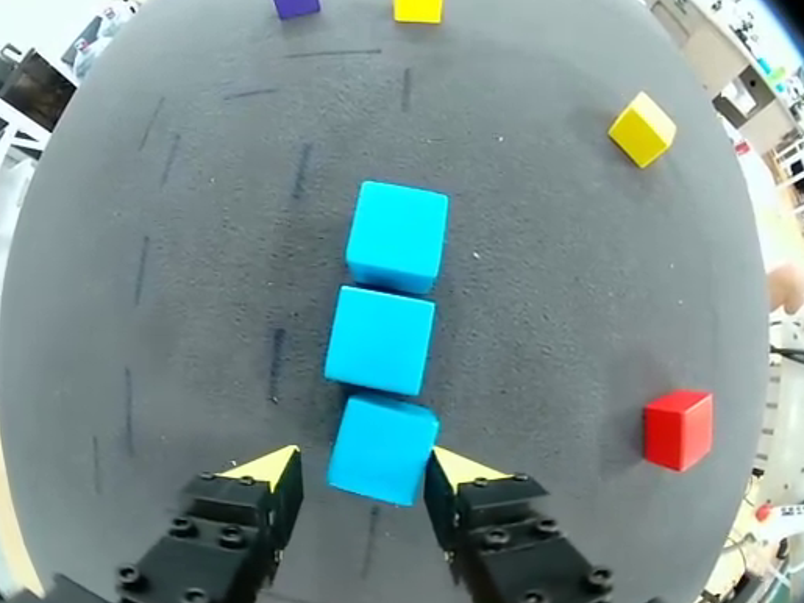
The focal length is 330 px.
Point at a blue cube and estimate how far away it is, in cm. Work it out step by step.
Pixel: (398, 227)
Endpoints: (351, 230), (442, 246)
Span in the image = sqrt((442 - 351)^2 + (246 - 230)^2) = 92 px
Real span: about 3.0 cm
Distance = focal length * real span / span in the image = 330 * 3.0 / 92 = 10.8 cm
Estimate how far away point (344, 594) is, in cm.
12.0
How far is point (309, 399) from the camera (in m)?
0.129
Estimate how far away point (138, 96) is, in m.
0.157
